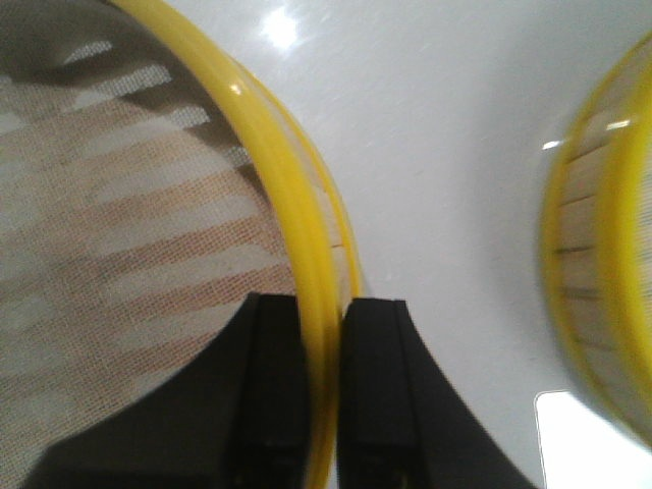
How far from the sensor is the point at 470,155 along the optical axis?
23.0 centimetres

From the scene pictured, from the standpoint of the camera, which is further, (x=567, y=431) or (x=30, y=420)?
(x=567, y=431)

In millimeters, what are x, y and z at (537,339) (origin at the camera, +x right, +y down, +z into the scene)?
(92, 52, 220)

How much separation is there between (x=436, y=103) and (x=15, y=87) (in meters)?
0.175

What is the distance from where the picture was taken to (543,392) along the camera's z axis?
218mm

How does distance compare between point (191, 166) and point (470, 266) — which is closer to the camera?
point (191, 166)

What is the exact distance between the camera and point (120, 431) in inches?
2.70

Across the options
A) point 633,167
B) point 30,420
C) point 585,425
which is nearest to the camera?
point 633,167

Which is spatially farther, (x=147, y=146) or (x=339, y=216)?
(x=339, y=216)

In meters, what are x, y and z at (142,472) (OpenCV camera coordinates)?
(-0.023, 0.030, 0.061)

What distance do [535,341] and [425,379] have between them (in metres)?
0.155

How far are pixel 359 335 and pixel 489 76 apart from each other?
176 millimetres

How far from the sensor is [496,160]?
0.229 m

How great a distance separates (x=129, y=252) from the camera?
190mm

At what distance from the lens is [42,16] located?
16.8 cm

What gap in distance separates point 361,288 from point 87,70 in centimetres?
14.0

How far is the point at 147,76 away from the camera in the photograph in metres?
0.181

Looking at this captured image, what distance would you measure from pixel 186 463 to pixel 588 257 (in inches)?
6.01

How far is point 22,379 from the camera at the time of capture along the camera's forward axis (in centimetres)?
18.8

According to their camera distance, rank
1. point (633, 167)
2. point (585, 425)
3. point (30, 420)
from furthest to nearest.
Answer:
point (585, 425)
point (30, 420)
point (633, 167)

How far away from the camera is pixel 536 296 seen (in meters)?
0.221

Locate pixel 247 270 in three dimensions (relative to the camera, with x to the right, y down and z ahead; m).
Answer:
(-0.028, 0.017, 0.176)
